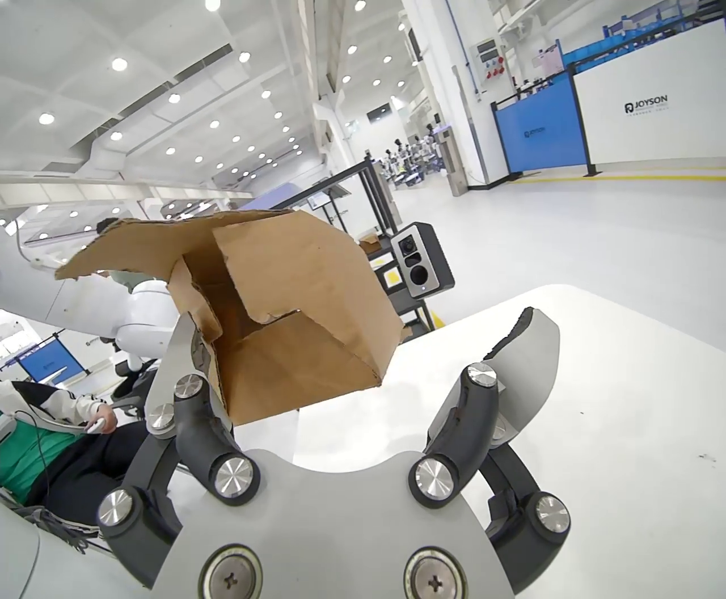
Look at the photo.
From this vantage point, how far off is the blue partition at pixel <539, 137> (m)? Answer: 3.25 meters.
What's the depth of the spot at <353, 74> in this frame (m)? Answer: 5.12 meters.
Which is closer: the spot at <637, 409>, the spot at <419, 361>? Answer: The spot at <637, 409>.
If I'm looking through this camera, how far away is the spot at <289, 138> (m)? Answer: 5.58 meters.
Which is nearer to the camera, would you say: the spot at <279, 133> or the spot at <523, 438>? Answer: The spot at <523, 438>.
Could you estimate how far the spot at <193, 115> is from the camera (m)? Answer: 4.42 meters.
